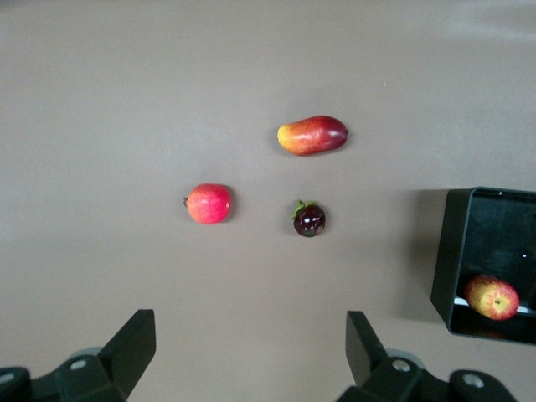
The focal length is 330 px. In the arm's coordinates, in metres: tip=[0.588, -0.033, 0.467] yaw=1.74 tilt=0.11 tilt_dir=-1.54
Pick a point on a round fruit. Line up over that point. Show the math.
Round fruit: pixel (310, 217)
Where the gripper would land: (292, 221)
Gap right in the picture ≈ 0.032 m
Gap up in the picture ≈ 0.009 m
Picture right, in the arm's axes = (cos(yaw), sin(yaw)) = (cos(1.74), sin(1.74)) = (-0.168, 0.986)
Picture up, in the arm's axes = (-sin(yaw), cos(yaw)) = (-0.986, -0.168)
Move = gap right * picture right + gap up * picture up = 0.032 * (-0.168, 0.986) + 0.009 * (-0.986, -0.168) = (-0.014, 0.030) m
Goal = tip + move = (0.588, -0.033) + (-0.014, 0.030) = (0.574, -0.003) m
Distance to move = sqrt((-0.014)^2 + 0.030^2) = 0.033 m
Lined up before moving (within 0.02 m)? 0.033 >= 0.02, so no
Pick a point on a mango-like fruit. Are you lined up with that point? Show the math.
Mango-like fruit: pixel (316, 134)
Where the gripper would land: (292, 221)
Gap right in the picture ≈ 0.044 m
Gap up in the picture ≈ 0.153 m
Picture right, in the arm's axes = (cos(yaw), sin(yaw)) = (cos(1.74), sin(1.74)) = (-0.168, 0.986)
Picture up, in the arm's axes = (-sin(yaw), cos(yaw)) = (-0.986, -0.168)
Move = gap right * picture right + gap up * picture up = 0.044 * (-0.168, 0.986) + 0.153 * (-0.986, -0.168) = (-0.158, 0.018) m
Goal = tip + move = (0.588, -0.033) + (-0.158, 0.018) = (0.430, -0.015) m
Distance to move = sqrt((-0.158)^2 + 0.018^2) = 0.159 m
Lined up (within 0.02 m)? 0.159 >= 0.02, so no
